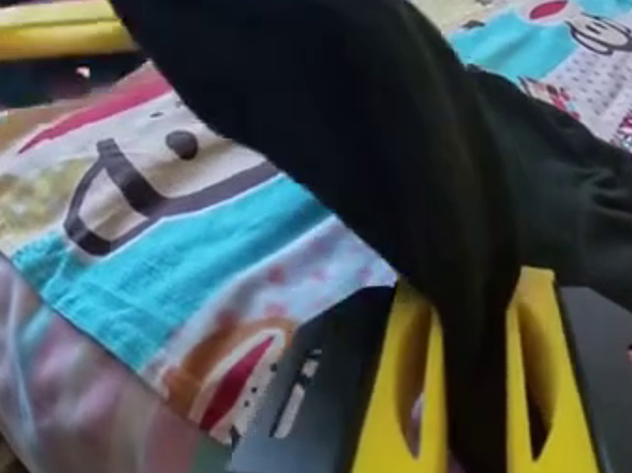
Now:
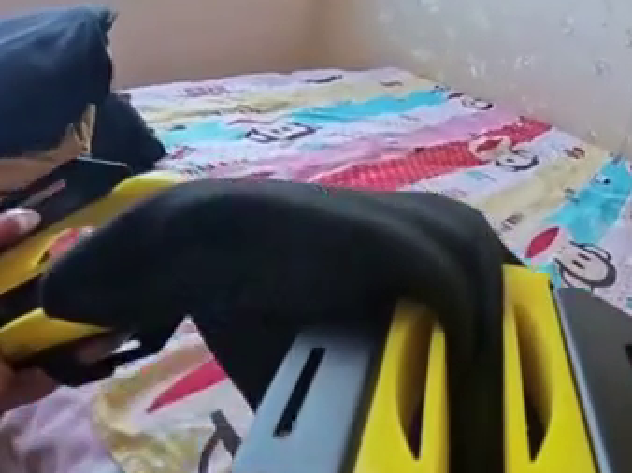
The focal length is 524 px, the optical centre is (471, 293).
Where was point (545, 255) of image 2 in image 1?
[553, 18]
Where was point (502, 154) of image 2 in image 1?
out of view
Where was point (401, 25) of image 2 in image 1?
out of view
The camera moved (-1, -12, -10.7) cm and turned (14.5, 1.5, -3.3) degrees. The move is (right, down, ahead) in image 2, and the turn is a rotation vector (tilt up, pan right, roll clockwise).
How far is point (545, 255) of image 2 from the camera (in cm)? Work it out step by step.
Match in image 1: (553, 18)
Lens distortion: too large to triangulate
Depth by eye: about 78.7 cm
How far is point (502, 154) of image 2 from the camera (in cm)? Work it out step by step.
Match in image 1: out of view, so can't triangulate
Depth by eye: about 121.0 cm
